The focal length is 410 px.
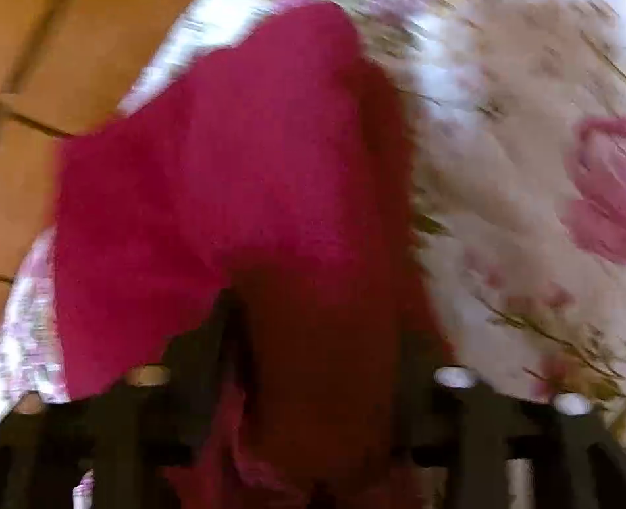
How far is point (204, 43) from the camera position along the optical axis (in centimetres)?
30.1

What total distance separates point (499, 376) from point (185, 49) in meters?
0.34

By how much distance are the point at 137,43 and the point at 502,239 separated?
452 millimetres

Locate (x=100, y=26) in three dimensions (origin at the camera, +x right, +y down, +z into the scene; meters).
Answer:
(-0.243, -0.253, 0.365)

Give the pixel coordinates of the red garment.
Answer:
(230,183)

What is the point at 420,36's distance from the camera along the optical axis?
0.18 m

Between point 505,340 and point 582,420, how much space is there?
0.224ft

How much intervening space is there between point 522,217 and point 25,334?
566mm

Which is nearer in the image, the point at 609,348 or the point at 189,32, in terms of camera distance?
the point at 609,348

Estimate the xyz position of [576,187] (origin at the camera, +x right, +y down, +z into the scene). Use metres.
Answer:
(0.099, -0.022, 0.128)

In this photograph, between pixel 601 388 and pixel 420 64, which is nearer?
pixel 601 388

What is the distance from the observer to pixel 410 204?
0.17 m

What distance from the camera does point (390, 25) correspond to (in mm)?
198

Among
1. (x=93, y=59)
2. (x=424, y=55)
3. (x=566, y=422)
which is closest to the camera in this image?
(x=566, y=422)

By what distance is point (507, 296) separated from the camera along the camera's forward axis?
0.14 meters

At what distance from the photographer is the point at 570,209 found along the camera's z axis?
12.9cm

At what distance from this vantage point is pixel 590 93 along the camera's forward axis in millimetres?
128

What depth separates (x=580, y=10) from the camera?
132 millimetres
